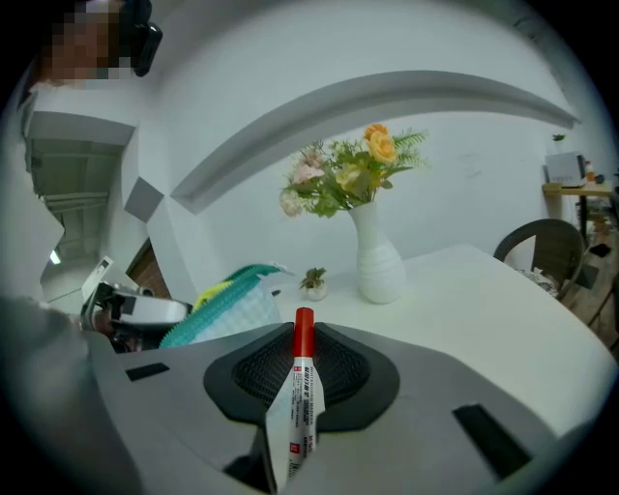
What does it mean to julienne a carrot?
Cut it into thin matchsticks
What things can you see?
Marker, vase of flowers, small potted plant, table, chair
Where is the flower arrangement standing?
It is standing on a white table in a room with white walls.
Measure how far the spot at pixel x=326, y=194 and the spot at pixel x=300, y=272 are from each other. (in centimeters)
52.5 centimeters.
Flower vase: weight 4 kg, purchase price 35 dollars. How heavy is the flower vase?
The flower vase weighs 4 kg.
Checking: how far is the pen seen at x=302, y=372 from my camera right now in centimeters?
8.6 centimeters.
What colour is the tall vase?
The tall vase is white.
